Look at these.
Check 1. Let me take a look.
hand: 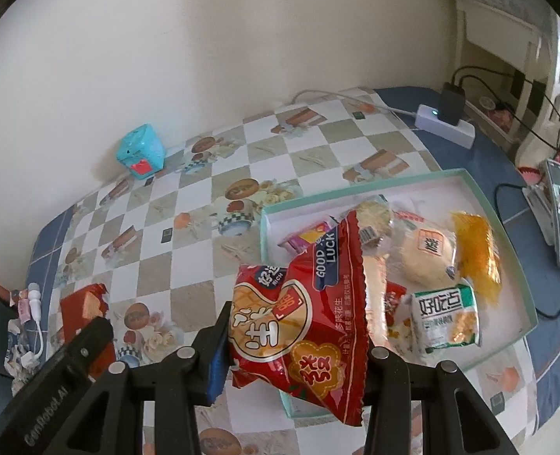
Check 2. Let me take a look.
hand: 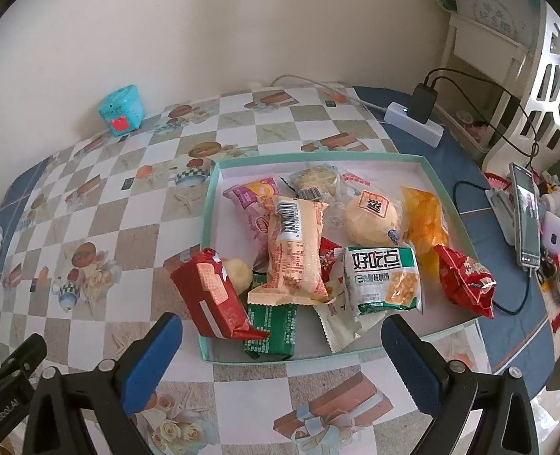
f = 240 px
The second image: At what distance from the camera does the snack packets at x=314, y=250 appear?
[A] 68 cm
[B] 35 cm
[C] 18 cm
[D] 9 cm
[C] 18 cm
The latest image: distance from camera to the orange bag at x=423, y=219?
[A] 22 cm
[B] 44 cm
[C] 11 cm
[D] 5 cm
[A] 22 cm
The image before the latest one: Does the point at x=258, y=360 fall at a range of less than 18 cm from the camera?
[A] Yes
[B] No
[A] Yes
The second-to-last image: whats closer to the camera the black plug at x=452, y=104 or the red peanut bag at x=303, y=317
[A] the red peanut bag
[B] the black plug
[A] the red peanut bag
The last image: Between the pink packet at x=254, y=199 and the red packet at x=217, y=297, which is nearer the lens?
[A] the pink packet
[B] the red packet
[B] the red packet
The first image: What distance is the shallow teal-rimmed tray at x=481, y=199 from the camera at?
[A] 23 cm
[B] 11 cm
[A] 23 cm
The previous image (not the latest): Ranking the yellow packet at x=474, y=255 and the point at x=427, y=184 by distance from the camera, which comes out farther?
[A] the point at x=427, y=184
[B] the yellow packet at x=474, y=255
[A] the point at x=427, y=184
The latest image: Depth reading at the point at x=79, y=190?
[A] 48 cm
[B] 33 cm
[B] 33 cm
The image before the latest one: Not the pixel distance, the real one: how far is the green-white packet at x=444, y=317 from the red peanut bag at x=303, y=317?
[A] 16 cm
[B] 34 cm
[A] 16 cm
